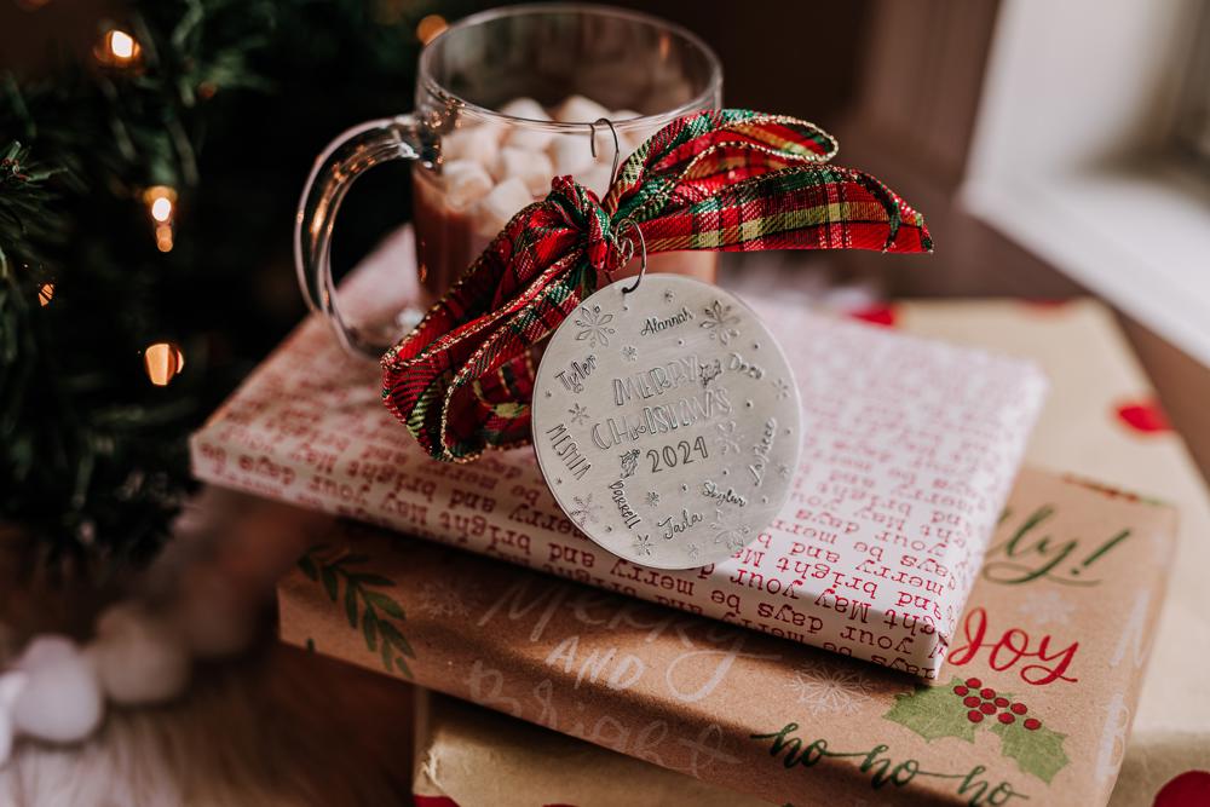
Can you estimate how wide the round metal ornament at x=667, y=421 actually is (cm)? Round it.
Answer:
8
Along its longest axis, how long is the metal wire ornament hanger at x=626, y=222 (cm)? Round it.
Answer:
4
